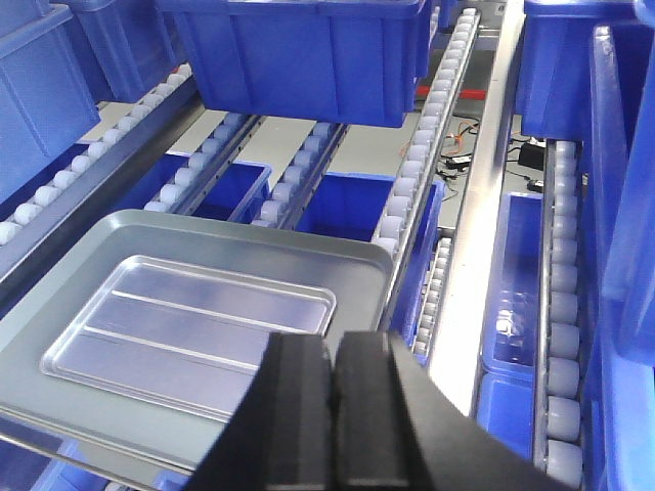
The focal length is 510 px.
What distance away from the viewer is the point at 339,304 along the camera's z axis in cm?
47.7

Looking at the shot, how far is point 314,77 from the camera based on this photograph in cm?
69.3

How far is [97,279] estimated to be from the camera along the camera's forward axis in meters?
0.521

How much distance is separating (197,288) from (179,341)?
0.063m

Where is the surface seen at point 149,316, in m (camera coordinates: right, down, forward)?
(-0.167, 0.084, 0.479)

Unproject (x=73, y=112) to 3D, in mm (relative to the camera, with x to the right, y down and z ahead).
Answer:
(-354, -161, 712)

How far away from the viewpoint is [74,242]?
59.4 cm

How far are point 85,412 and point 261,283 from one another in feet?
0.602

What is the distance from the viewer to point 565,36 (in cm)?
56.0

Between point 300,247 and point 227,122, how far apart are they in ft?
1.049

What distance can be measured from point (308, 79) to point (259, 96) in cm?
9.1

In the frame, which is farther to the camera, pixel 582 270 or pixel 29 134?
pixel 29 134

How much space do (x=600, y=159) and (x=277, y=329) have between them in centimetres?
29.1

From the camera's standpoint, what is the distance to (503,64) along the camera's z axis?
775 mm

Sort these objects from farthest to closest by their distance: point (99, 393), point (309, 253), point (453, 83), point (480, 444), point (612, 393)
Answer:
1. point (453, 83)
2. point (309, 253)
3. point (99, 393)
4. point (612, 393)
5. point (480, 444)

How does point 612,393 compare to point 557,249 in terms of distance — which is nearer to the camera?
point 612,393

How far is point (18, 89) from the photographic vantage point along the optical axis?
61.6cm

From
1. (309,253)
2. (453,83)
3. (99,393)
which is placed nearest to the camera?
(99,393)

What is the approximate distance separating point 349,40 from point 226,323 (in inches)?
15.24

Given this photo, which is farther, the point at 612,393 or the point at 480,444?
the point at 612,393

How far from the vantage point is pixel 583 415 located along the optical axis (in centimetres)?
39.2

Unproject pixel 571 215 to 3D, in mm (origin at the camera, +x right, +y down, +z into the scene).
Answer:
(267, -13, 555)

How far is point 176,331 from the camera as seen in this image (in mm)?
460
